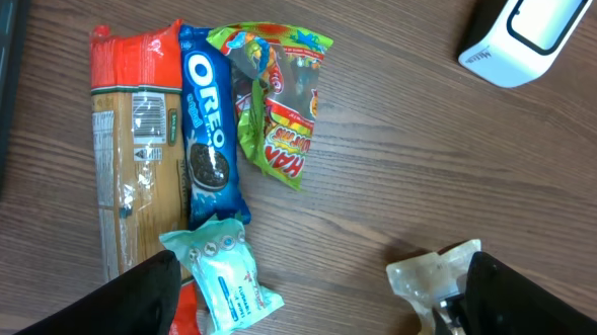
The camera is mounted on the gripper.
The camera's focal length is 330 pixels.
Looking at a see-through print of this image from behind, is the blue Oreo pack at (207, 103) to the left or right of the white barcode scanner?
right
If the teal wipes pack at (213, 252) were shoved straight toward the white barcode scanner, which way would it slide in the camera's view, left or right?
right
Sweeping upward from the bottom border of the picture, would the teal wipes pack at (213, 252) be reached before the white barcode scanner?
yes
